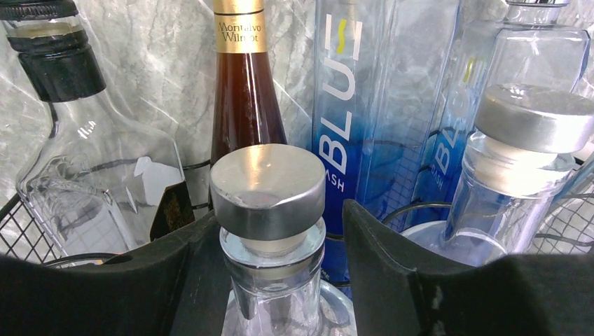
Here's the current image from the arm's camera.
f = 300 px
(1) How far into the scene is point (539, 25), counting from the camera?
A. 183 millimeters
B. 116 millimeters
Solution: A.
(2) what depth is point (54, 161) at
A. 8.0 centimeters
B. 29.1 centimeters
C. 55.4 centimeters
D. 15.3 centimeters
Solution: D.
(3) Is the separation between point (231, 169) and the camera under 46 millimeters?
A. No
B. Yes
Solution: A.
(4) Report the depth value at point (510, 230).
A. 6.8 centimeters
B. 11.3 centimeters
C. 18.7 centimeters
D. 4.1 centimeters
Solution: B.
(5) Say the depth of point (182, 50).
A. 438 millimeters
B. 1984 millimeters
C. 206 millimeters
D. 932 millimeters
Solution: C.
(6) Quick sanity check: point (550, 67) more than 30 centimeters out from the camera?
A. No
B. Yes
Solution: A.
